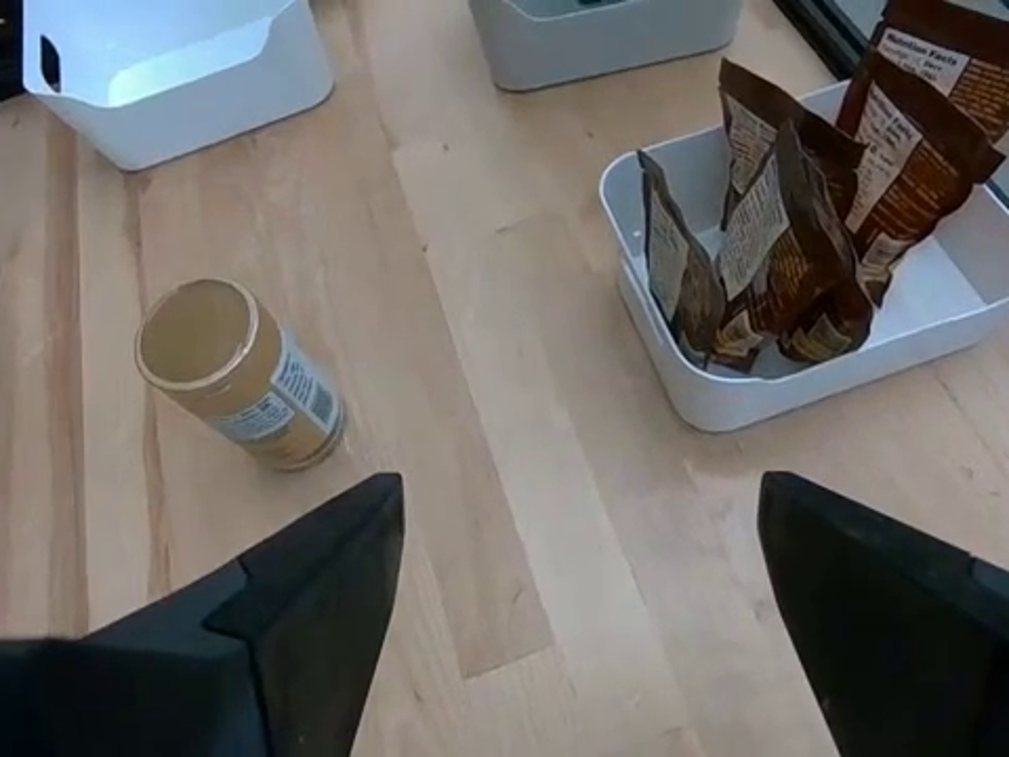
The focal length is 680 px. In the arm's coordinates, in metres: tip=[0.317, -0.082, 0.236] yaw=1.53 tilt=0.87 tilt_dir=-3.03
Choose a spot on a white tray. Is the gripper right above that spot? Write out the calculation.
White tray: at (993, 255)
Where the gripper would land: (630, 665)
Offset right in the image: about 0.200 m
Offset up in the image: about 0.190 m
Image right, in the arm's axes = (cos(yaw), sin(yaw)) = (cos(1.53), sin(1.53)) = (0.041, 0.999)
Image up, in the arm's axes = (-sin(yaw), cos(yaw)) = (-0.999, 0.041)
Move = offset right * image right + offset up * image up = 0.200 * (0.041, 0.999) + 0.190 * (-0.999, 0.041) = (-0.182, 0.208) m
New position = tip + move = (0.317, -0.082) + (-0.182, 0.208) = (0.135, 0.126) m
Length of the move = sqrt((-0.182)^2 + 0.208^2) = 0.276 m
Lined up (within 0.02 m)? 0.276 >= 0.02, so no
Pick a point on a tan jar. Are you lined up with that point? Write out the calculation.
Tan jar: at (223, 360)
Where the gripper would land: (630, 665)
Offset right in the image: about -0.166 m
Offset up in the image: about 0.114 m
Image right, in the arm's axes = (cos(yaw), sin(yaw)) = (cos(1.53), sin(1.53)) = (0.041, 0.999)
Image up, in the arm's axes = (-sin(yaw), cos(yaw)) = (-0.999, 0.041)
Move = offset right * image right + offset up * image up = -0.166 * (0.041, 0.999) + 0.114 * (-0.999, 0.041) = (-0.121, -0.161) m
New position = tip + move = (0.317, -0.082) + (-0.121, -0.161) = (0.196, -0.243) m
Length of the move = sqrt((-0.121)^2 + (-0.161)^2) = 0.201 m
Lined up (within 0.02 m)? 0.201 >= 0.02, so no
